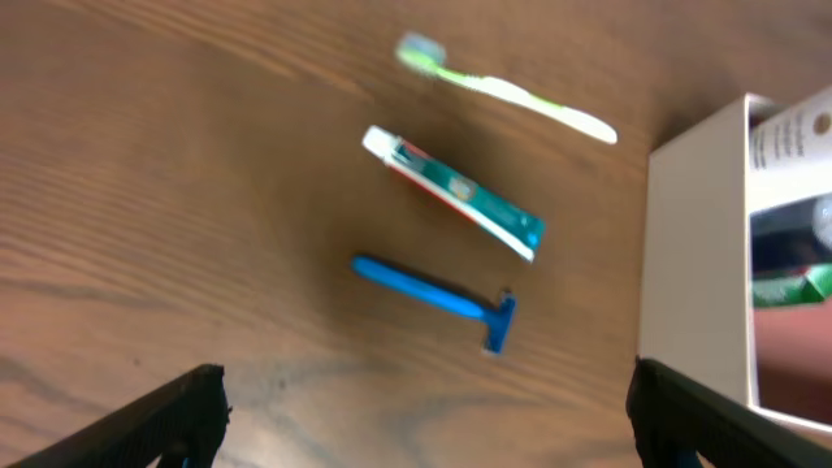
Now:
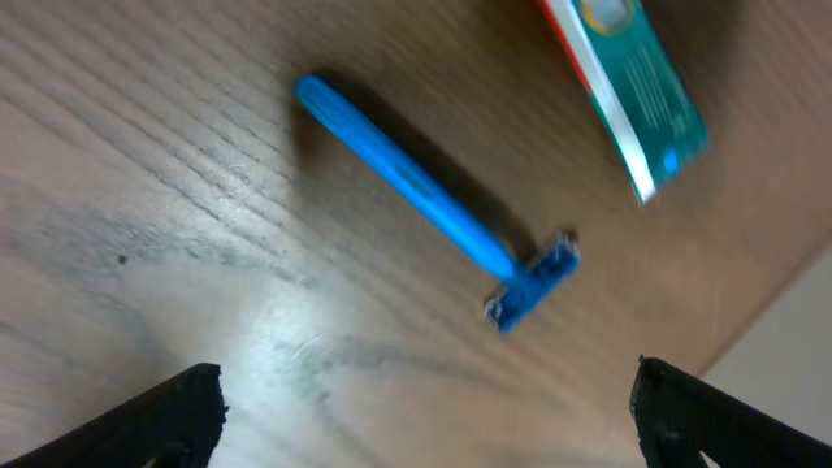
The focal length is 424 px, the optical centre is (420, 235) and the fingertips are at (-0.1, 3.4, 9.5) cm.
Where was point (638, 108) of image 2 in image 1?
[503, 221]
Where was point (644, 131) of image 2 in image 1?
[512, 230]
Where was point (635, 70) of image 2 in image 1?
[490, 208]
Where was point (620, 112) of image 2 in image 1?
[496, 226]
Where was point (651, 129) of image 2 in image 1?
[514, 228]
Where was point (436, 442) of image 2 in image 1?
[499, 463]
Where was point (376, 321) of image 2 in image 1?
[428, 380]
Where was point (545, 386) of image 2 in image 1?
[548, 393]
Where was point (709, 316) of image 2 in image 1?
[611, 311]
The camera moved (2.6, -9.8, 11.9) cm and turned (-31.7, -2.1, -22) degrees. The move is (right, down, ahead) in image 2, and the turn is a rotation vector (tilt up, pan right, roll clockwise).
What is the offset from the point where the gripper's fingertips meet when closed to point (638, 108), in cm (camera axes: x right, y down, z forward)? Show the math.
Same point in image 1: (503, 221)
Lens distortion: small
With the camera's turn undone = (503, 221) rotated by (31.7, 2.1, 22) degrees = (585, 5)
Disparity in y = 5 - 108 = -103 px
Pixels from centre = 5 - 235 = -230 px
Depth = (focal length * move down - pixels from centre * move ahead) / disparity = (424 * (-9.8) - (-230) * 11.9) / (-103) = (-4155.2 - (-2737)) / (-103) = -1418.2 / (-103) = 13.8 cm
Right of the camera = (x - centre x) * depth / focal length = (638 - 420) * 13.8 / 424 = 7.1 cm
Down from the camera = (y - centre y) * depth / focal length = (108 - 235) * 13.8 / 424 = -4.1 cm
Offset = (right, down, depth) - fingertips = (7.1, -4.1, 13.8) - (-0.1, 3.4, 9.5) = (7.2, -7.5, 4.3) cm
Between the fingers? no
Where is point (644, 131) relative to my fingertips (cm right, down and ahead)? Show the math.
Same point in image 1: (512, 230)
Lens distortion: small
With the camera's turn undone = (512, 230) rotated by (31.7, 2.1, 22) degrees = (588, 20)
Disparity in y = 20 - 131 = -111 px
Pixels from centre = 20 - 235 = -215 px
Depth = (focal length * move down - pixels from centre * move ahead) / disparity = (424 * (-9.8) - (-215) * 11.9) / (-111) = (-4155.2 - (-2558.5)) / (-111) = -1596.7 / (-111) = 14.4 cm
Right of the camera = (x - centre x) * depth / focal length = (644 - 420) * 14.4 / 424 = 7.6 cm
Down from the camera = (y - centre y) * depth / focal length = (131 - 235) * 14.4 / 424 = -3.5 cm
Offset = (right, down, depth) - fingertips = (7.6, -3.5, 14.4) - (-0.1, 3.4, 9.5) = (7.7, -6.9, 4.9) cm
Between the fingers? no
